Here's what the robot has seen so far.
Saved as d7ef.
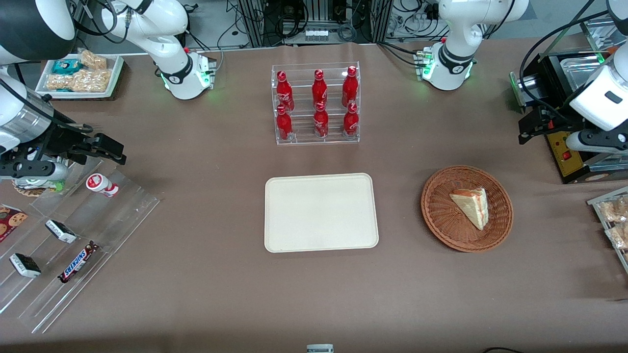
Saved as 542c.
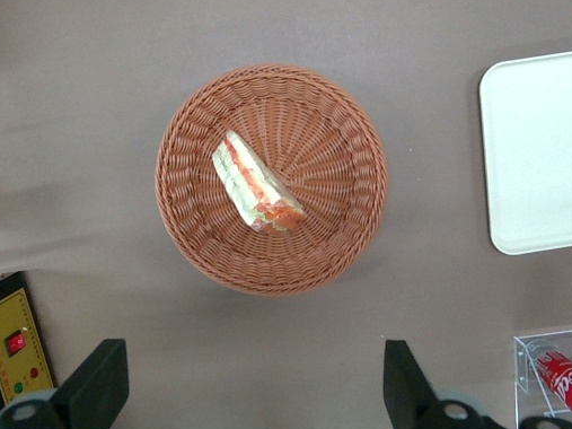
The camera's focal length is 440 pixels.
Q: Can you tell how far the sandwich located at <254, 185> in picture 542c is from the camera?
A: 49 centimetres
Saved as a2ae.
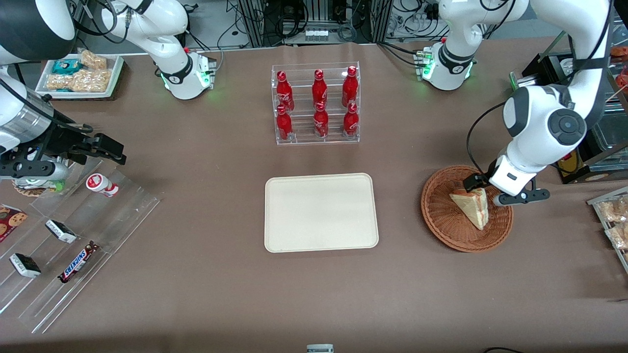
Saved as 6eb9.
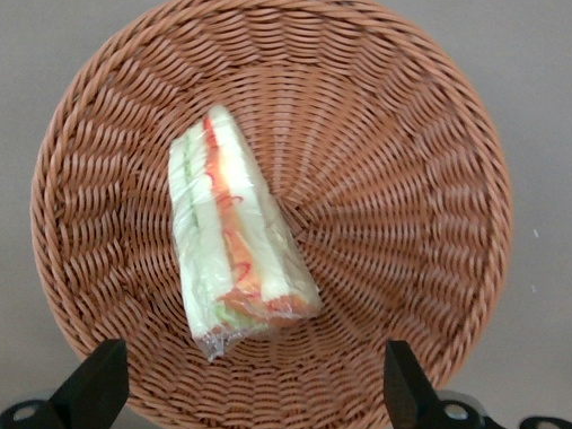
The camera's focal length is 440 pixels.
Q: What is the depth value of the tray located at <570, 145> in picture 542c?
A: 59 centimetres
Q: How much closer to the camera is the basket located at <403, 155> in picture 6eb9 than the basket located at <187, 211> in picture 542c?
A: 29 centimetres
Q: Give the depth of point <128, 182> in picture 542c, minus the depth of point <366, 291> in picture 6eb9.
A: 29 centimetres
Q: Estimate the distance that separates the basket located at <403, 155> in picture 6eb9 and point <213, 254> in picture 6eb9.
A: 16 centimetres
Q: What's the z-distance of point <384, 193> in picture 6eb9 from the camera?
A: 30 centimetres
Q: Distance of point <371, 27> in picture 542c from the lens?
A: 56 centimetres
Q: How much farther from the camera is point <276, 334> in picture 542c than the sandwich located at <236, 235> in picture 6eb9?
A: 44 centimetres
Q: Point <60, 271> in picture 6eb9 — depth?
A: 27 centimetres
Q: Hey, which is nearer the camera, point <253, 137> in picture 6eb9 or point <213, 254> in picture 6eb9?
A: Point <213, 254> in picture 6eb9
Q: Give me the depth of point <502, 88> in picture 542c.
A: 57 centimetres
